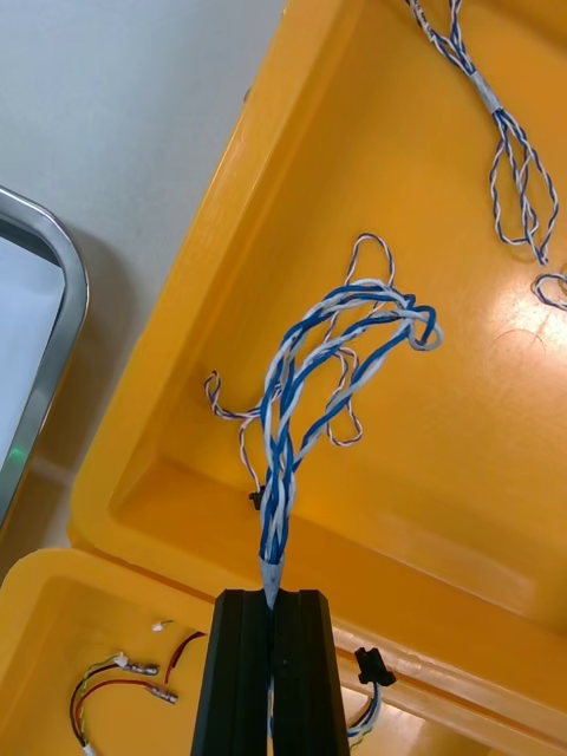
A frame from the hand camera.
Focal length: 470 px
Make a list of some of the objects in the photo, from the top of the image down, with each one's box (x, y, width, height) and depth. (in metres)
- yellow plastic bin: [57, 0, 510, 756]; 0.271 m
- metal tray: [0, 188, 89, 339]; 0.198 m
- yellow plastic bin: [0, 549, 565, 207]; 0.281 m
- red and black cable: [164, 631, 42, 54]; 0.286 m

